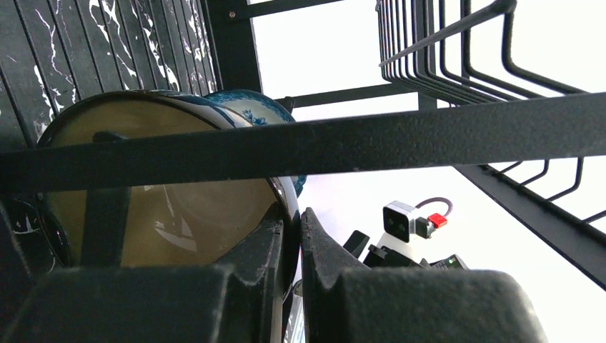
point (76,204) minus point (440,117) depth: 0.083 meters.
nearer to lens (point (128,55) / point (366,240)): Point (128,55).
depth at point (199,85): 0.347 meters.
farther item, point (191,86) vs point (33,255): Point (191,86).
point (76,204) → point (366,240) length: 0.330 meters.
